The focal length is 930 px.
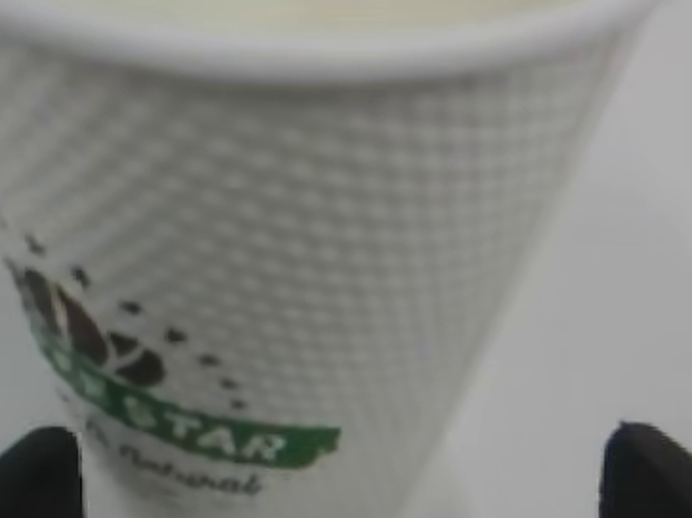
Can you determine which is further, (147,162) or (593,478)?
(593,478)

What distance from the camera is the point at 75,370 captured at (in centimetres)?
11.1

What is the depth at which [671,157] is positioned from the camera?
0.846 ft

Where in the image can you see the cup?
[288,240]

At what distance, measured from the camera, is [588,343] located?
20.5cm

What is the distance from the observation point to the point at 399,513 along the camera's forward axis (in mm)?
157

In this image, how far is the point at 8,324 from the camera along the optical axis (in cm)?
19.2

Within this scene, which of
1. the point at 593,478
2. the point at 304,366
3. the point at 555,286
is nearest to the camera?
the point at 304,366

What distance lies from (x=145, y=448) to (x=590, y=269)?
5.31 inches

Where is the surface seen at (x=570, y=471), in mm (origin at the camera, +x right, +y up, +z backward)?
(43, -40, -180)

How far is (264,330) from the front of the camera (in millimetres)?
92

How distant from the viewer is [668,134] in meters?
0.266

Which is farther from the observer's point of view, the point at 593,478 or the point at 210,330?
the point at 593,478

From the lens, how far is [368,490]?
132 mm

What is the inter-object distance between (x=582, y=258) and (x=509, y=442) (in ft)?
0.195

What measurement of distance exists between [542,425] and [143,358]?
109 millimetres

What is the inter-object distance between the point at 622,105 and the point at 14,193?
0.221 m

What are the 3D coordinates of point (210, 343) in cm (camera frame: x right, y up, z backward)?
(-1.4, -0.9, -9.4)
